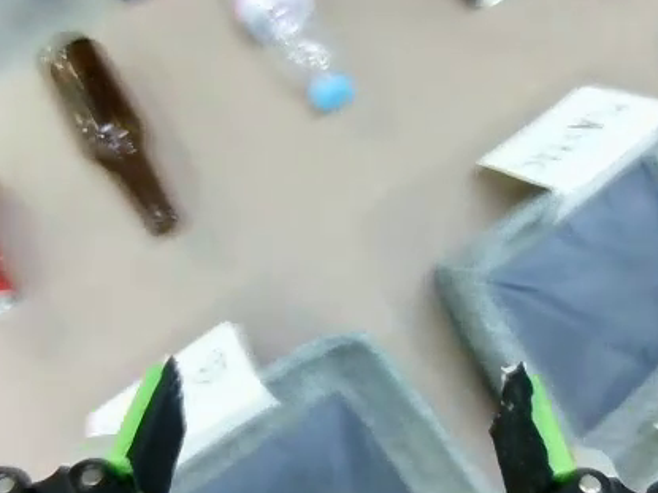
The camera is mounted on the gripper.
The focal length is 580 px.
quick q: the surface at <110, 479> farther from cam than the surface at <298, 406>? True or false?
False
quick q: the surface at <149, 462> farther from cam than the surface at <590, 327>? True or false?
False
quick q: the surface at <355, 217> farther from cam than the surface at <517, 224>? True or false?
True
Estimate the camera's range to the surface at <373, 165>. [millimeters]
464mm
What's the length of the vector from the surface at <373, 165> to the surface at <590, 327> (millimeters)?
226mm
